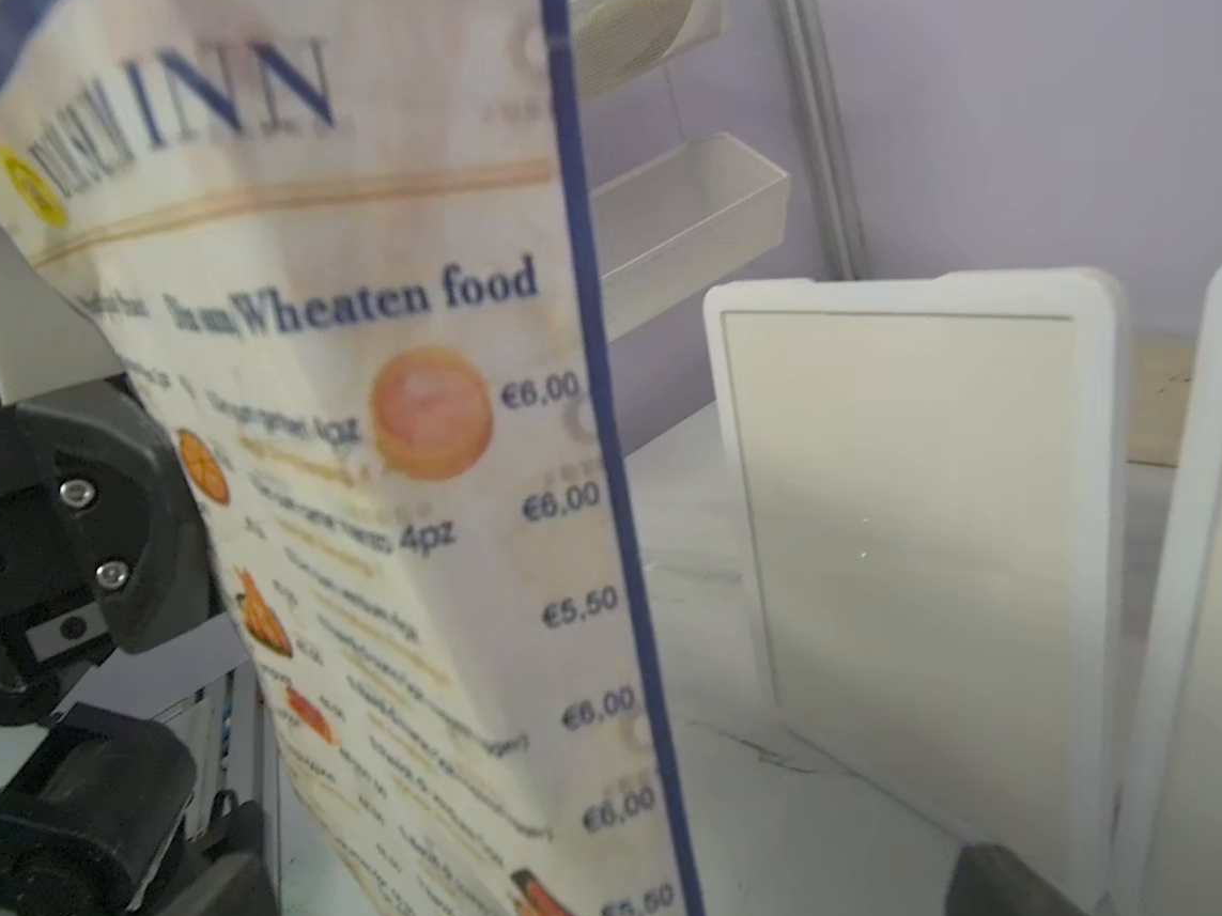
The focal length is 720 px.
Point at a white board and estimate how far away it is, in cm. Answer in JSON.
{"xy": [918, 406], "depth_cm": 25.2}
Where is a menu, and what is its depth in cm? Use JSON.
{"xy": [263, 122], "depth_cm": 6.4}
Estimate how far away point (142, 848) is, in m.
0.342
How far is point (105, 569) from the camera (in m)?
0.182
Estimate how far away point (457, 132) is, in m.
0.068
